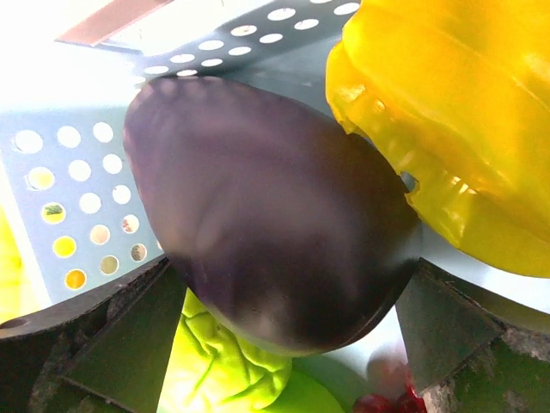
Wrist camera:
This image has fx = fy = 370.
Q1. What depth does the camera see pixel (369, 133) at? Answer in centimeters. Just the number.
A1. 9.7

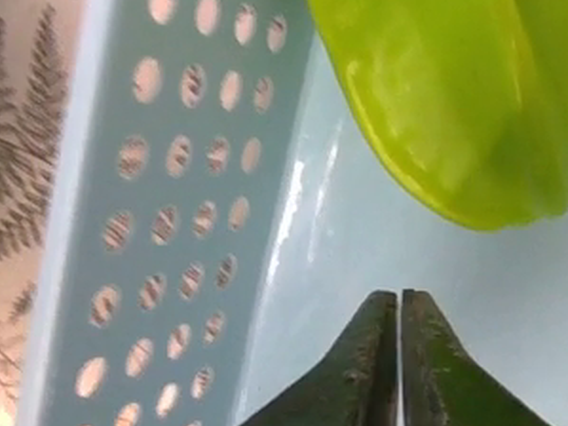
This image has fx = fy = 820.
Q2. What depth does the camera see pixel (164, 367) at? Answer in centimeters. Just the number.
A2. 19.4

